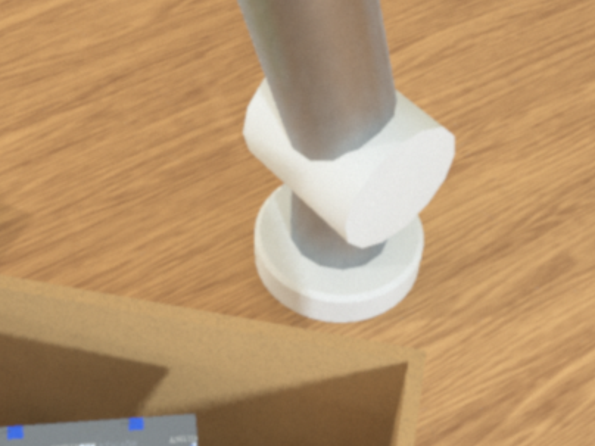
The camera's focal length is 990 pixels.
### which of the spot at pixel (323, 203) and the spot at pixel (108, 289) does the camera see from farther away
the spot at pixel (108, 289)

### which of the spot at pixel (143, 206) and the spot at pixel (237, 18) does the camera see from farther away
the spot at pixel (237, 18)

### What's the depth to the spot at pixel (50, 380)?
approx. 22.8 inches

